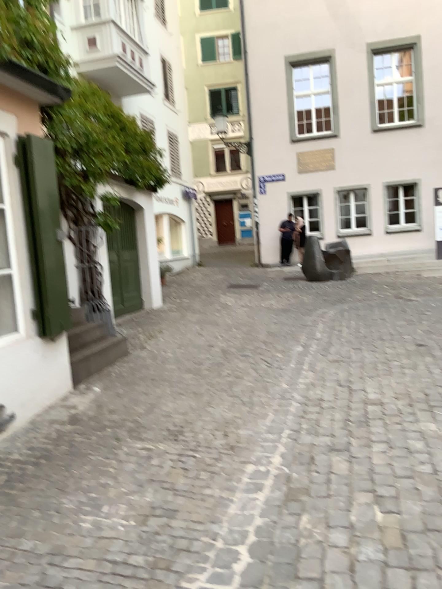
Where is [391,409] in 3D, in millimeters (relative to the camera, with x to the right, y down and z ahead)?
(1315, 906, 3811)

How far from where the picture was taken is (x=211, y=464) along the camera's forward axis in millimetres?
3145

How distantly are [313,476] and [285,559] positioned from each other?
774 millimetres

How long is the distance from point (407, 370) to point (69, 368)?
3.20 meters

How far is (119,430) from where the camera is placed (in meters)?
3.69

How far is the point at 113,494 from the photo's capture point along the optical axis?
2.82 meters

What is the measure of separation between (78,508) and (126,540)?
428mm

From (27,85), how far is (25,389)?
246 cm

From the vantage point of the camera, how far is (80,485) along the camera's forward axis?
9.60 ft

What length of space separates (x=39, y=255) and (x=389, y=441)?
311cm

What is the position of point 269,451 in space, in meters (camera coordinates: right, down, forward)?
(0.32, 1.06, 3.30)

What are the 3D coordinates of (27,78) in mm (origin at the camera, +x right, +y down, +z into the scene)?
(-1580, -1746, 3996)

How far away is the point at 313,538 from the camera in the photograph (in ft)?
7.62

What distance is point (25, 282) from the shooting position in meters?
4.11

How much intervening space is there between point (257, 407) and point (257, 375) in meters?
0.84

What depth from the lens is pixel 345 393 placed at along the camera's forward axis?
4.25 meters

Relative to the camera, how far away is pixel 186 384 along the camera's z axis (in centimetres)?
467

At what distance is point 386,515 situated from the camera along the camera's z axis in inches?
96.9
